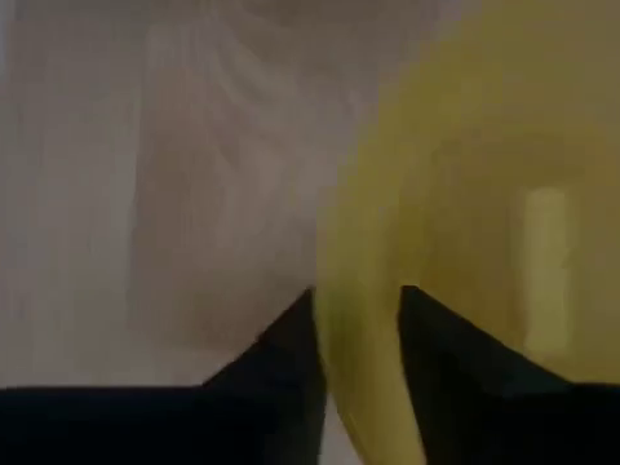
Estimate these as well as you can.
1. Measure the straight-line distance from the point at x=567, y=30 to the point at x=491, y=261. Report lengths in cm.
approx 7.0 centimetres
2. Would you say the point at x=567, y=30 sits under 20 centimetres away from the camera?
Yes
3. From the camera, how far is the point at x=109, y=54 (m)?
Close to 0.130 metres.
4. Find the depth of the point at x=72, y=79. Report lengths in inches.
The point at x=72, y=79 sits about 5.2 inches away.
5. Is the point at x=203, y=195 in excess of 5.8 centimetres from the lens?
Yes
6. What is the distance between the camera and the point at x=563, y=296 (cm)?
About 11.7 centimetres.
